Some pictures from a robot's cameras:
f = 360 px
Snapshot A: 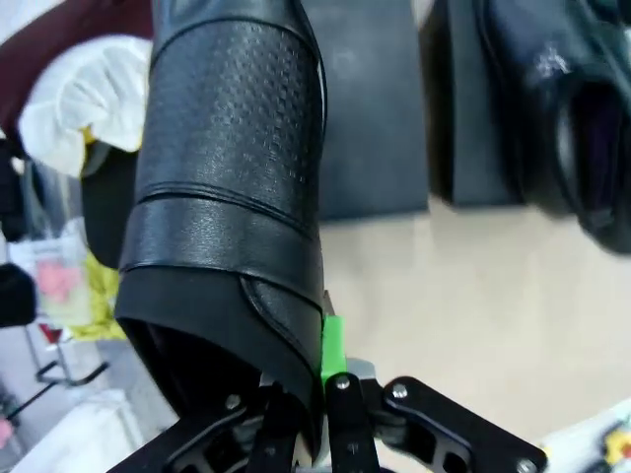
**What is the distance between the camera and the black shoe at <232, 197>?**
About 3.9 inches.

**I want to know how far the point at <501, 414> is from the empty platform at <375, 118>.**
About 16.3 inches apart.

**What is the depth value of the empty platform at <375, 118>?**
About 10.9 inches from the camera.

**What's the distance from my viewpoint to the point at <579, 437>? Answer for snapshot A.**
22.5 inches, roughly.

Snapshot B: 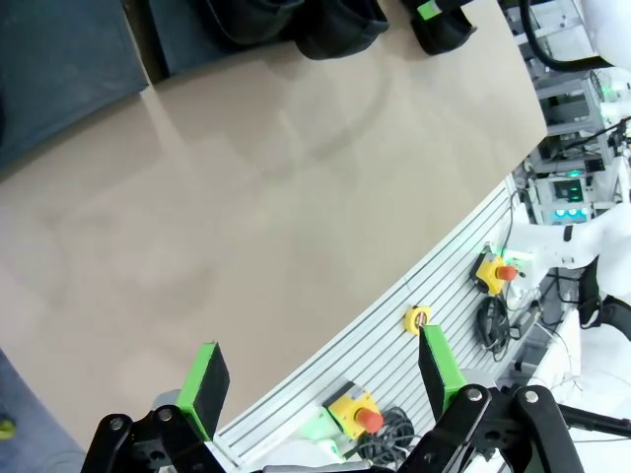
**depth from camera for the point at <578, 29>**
Around 92.2 inches.

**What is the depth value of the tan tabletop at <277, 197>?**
It's 16.8 inches away.

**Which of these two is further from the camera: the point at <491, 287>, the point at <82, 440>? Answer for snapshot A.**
Looks like the point at <82, 440>.

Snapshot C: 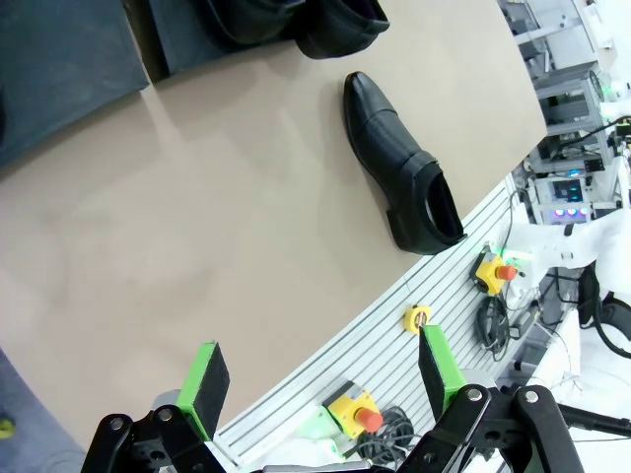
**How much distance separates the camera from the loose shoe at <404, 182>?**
About 17.3 inches.

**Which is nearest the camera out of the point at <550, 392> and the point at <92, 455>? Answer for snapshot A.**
The point at <550, 392> is nearer.

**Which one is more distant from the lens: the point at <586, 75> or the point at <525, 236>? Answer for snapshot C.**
The more distant is the point at <586, 75>.

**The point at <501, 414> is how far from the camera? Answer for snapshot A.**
Looks like 16.0 inches.

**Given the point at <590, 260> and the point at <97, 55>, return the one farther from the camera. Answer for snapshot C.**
The point at <590, 260> is farther.

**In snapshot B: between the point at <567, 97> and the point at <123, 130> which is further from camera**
The point at <567, 97> is further.

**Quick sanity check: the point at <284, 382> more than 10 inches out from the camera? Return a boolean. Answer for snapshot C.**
true

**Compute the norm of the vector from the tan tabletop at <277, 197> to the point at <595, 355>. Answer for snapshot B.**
Somewhere around 140.6 inches.

